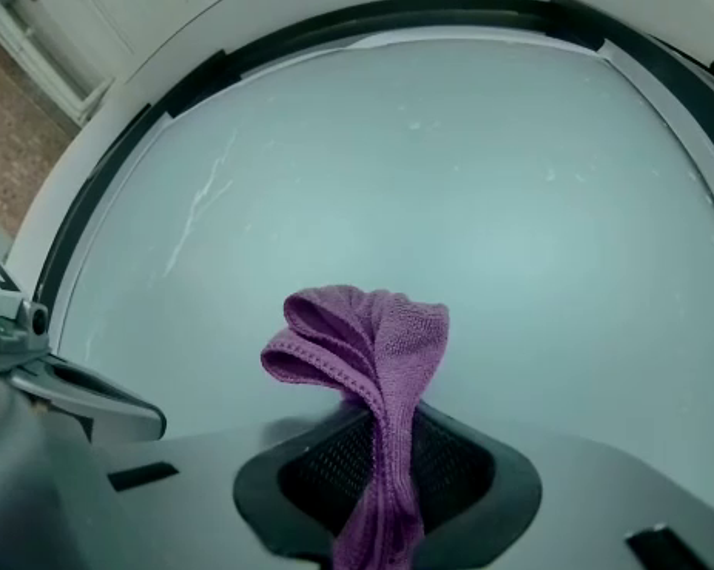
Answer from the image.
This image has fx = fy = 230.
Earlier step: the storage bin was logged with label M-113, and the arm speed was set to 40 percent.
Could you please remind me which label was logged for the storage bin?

The storage bin was logged with label M-113.

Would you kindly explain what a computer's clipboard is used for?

It temporarily holds copied or cut content so that it can be pasted elsewhere.

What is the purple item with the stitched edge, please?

A folded cloth

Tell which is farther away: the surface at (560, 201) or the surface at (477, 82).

surface at (477, 82)

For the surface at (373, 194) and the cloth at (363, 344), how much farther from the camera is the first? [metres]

0.137

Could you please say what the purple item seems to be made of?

Soft, textured fabric

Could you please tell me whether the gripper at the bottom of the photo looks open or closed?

Closed, holding something

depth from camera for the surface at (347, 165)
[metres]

0.268

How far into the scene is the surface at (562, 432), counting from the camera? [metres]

0.109

